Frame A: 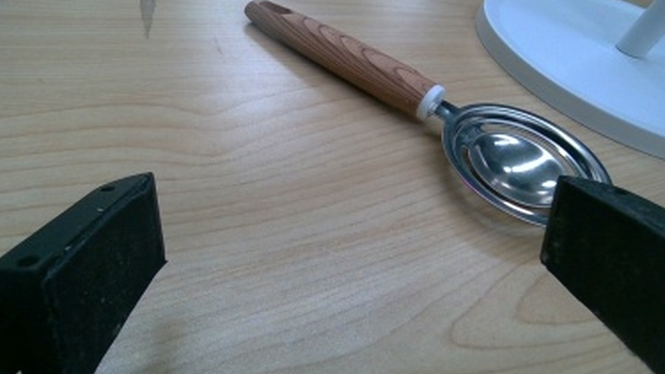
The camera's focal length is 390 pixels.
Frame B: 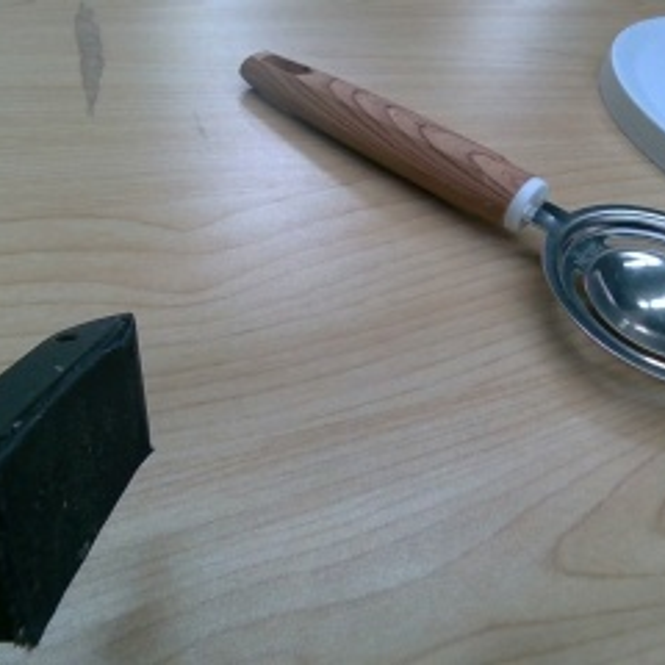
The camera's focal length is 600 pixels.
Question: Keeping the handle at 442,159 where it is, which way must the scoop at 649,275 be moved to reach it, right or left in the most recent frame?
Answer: Left

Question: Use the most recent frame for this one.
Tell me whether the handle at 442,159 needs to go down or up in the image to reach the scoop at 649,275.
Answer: Down

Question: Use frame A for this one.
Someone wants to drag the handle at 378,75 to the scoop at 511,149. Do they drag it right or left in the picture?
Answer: Right

